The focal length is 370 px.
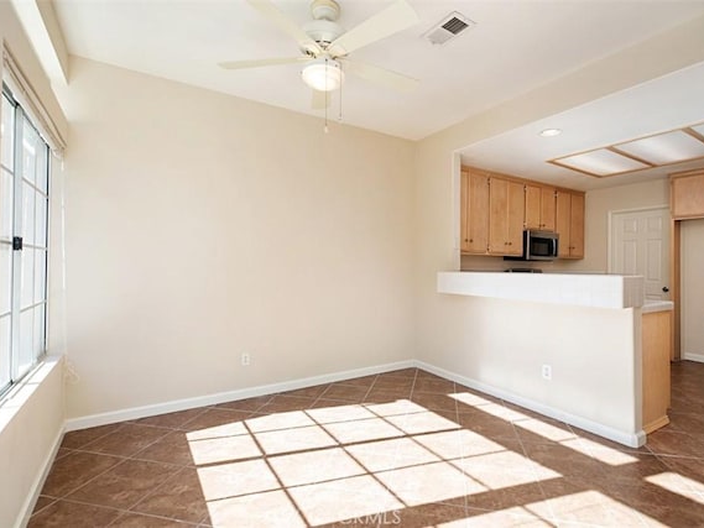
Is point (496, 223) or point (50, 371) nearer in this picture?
point (50, 371)

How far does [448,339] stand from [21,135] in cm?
385

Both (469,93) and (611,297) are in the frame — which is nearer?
(611,297)

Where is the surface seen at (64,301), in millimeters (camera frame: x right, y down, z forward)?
(-2104, 273, 2800)

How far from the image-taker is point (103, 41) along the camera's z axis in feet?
8.72

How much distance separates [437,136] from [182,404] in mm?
3771

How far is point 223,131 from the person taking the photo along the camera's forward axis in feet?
11.2

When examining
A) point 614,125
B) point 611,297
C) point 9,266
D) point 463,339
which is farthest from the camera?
point 463,339

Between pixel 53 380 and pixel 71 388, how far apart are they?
1.26ft

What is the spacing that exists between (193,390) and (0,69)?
2563 millimetres

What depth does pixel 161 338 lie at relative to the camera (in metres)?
3.14

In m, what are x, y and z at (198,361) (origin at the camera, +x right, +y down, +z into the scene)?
(-1.34, 0.86, 3.30)

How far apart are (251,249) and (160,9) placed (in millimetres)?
1888

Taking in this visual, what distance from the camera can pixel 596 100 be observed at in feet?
8.90

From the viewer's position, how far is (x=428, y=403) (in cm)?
333

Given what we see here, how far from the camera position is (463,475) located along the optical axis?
217 cm

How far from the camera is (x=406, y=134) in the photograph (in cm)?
435

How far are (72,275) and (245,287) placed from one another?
4.21ft

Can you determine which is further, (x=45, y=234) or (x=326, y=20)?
(x=45, y=234)

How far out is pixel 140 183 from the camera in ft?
10.0

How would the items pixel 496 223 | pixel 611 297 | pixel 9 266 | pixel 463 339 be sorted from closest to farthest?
pixel 9 266 → pixel 611 297 → pixel 463 339 → pixel 496 223

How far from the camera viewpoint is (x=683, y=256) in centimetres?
482

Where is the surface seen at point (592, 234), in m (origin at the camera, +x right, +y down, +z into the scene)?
(3.79, -0.47, 5.70)
